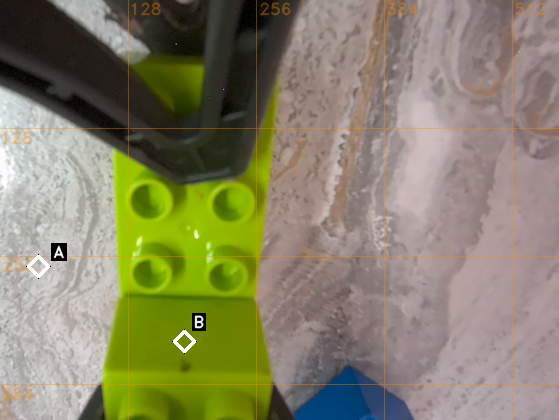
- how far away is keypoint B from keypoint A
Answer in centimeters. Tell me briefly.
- I'd say 7.5 centimetres.
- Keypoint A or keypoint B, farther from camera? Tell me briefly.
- Probably keypoint A.
